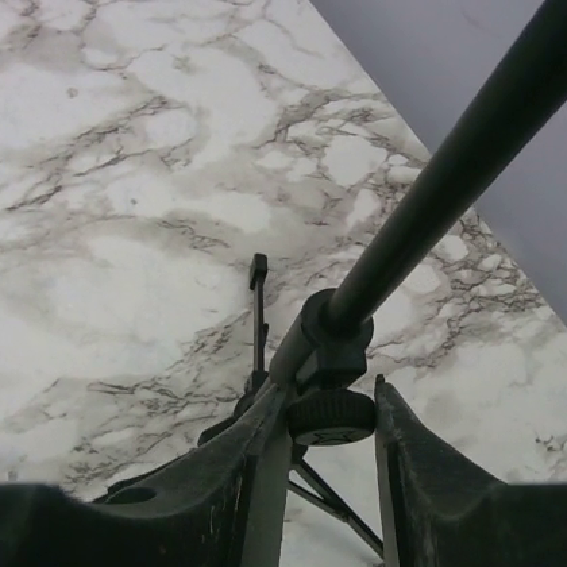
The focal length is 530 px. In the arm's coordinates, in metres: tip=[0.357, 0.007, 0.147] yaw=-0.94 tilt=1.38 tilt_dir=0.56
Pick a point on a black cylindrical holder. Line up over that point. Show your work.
Black cylindrical holder: pixel (316, 358)
Where the gripper would land: (332, 396)
Gap right in the image ≈ -0.007 m
Gap up in the image ≈ 0.007 m
Image right, in the arm's axes = (cos(yaw), sin(yaw)) = (cos(-0.94), sin(-0.94)) = (0.590, -0.808)
Image up, in the arm's axes = (-sin(yaw), cos(yaw)) = (0.808, 0.590)
Move = gap right · image right + gap up · image up = -0.007 · (0.590, -0.808) + 0.007 · (0.808, 0.590) = (0.002, 0.010) m
Goal = tip + move = (0.357, 0.007) + (0.002, 0.010) = (0.359, 0.017) m
Length of the move = √(0.002² + 0.010²) = 0.010 m
Lined up to begin with (within 0.02 m)? 0.010 < 0.02, so yes
